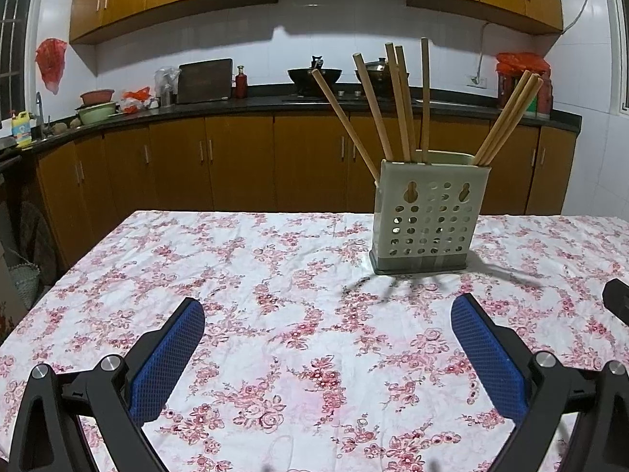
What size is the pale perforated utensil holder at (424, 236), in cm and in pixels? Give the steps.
Real size ≈ 15.8 cm
Edges: (423, 273), (435, 151)
Size in the image = sqrt((435 - 423)^2 + (273 - 151)^2) = 123 px
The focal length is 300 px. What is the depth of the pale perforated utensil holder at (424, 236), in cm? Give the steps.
Depth = focal length * real size / size in the image = 300 * 15.8 / 123 = 38.5 cm
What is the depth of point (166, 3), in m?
1.32
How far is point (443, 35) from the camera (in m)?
1.75
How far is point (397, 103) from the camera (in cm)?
26.4
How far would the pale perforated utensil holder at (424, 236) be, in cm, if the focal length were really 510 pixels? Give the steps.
Depth = focal length * real size / size in the image = 510 * 15.8 / 123 = 65.5 cm
